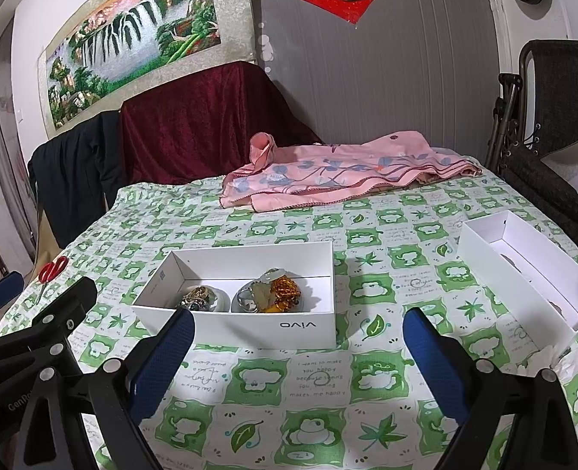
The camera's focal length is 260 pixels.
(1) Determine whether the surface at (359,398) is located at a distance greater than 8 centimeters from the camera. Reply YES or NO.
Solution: YES
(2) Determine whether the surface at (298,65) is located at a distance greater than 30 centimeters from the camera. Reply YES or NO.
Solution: YES
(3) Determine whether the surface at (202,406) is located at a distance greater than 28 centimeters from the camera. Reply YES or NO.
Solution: NO
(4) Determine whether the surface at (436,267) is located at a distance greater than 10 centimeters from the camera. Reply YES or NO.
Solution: YES
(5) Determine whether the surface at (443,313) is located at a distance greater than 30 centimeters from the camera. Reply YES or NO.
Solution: NO
